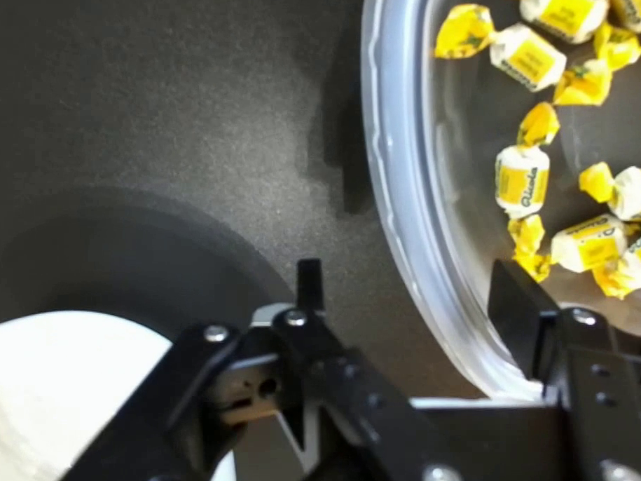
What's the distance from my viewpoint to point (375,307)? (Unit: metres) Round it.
0.22 metres.
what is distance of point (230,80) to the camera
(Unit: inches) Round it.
7 inches.
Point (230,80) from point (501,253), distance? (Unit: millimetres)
123 millimetres.
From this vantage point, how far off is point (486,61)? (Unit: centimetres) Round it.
18 centimetres.
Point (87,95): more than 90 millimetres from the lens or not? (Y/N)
Y.
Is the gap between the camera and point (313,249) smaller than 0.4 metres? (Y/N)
Y.
